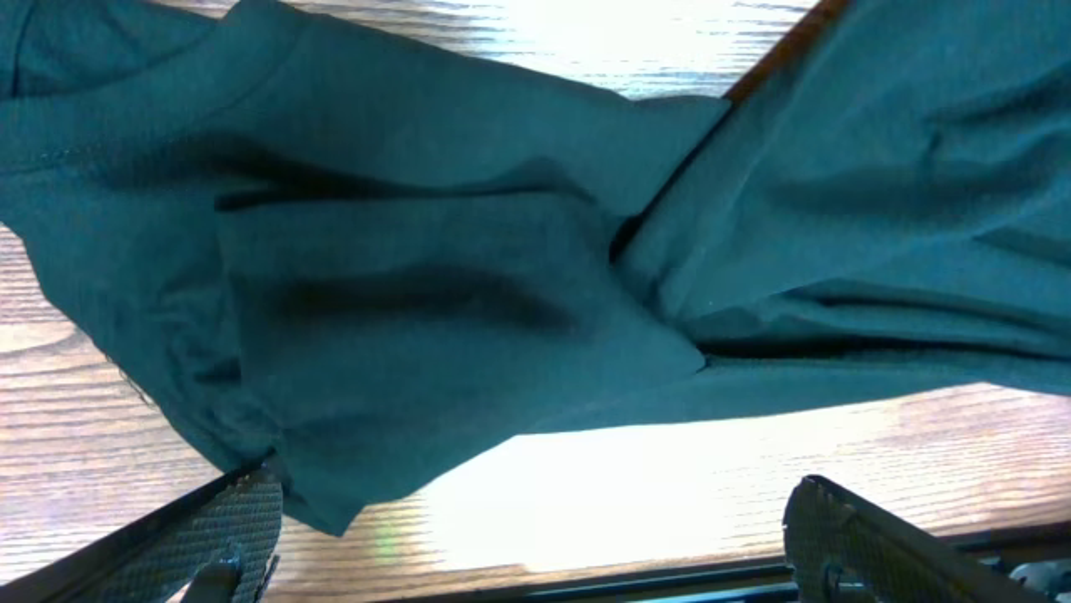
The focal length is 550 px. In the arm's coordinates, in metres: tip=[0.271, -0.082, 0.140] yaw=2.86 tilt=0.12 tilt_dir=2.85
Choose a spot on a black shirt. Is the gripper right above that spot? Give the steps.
Black shirt: at (504, 302)
Spot straight below the gripper: (497, 241)
Error right in the picture ≈ 0.001 m
Error up in the picture ≈ -0.023 m
Picture right, in the arm's axes = (cos(yaw), sin(yaw)) = (cos(2.86), sin(2.86)) = (-0.961, 0.278)
Picture up, in the arm's axes = (-sin(yaw), cos(yaw)) = (-0.278, -0.961)
Move = error right · picture right + error up · picture up = 0.001 · (-0.961, 0.278) + (-0.023) · (-0.278, -0.961) = (0.005, 0.022) m
New position = tip + move = (0.271, -0.082) + (0.005, 0.022) = (0.276, -0.060) m
Distance to move = √(0.005² + 0.022²) = 0.023 m
Lined up (within 0.02 m)? 0.023 ≥ 0.02, so no
